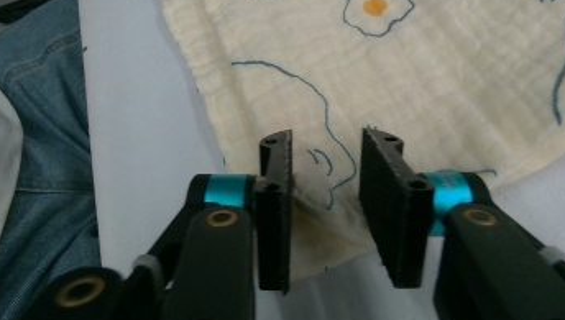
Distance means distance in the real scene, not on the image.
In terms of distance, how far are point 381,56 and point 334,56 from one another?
0.018 metres

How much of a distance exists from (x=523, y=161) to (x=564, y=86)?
1.19 inches

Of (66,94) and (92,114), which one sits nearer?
(92,114)

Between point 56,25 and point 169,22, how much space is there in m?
0.204

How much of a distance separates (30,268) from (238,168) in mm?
188

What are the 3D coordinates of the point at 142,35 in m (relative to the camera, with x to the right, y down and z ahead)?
(-0.065, -0.058, 0.165)

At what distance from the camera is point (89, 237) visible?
0.223 meters

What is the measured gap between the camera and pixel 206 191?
77mm

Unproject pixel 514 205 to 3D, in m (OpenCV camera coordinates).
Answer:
(0.066, 0.013, 0.100)

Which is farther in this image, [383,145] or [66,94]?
[66,94]

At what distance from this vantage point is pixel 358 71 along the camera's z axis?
0.130 m

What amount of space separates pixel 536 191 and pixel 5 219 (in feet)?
0.911

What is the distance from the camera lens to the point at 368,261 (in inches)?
4.01

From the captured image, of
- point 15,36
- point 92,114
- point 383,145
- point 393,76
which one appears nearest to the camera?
point 383,145

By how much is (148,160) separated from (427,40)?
0.113 m

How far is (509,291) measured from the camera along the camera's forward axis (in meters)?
0.048

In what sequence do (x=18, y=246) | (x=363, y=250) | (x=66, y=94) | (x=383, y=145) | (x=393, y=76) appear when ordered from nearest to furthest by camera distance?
(x=383, y=145) < (x=363, y=250) < (x=393, y=76) < (x=18, y=246) < (x=66, y=94)

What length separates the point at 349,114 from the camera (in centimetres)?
12.3

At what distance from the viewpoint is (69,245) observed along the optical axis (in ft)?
0.764

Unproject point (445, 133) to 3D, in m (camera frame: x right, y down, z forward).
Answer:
(0.053, -0.008, 0.113)

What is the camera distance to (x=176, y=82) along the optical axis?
14.7 centimetres

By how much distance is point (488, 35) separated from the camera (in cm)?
12.5
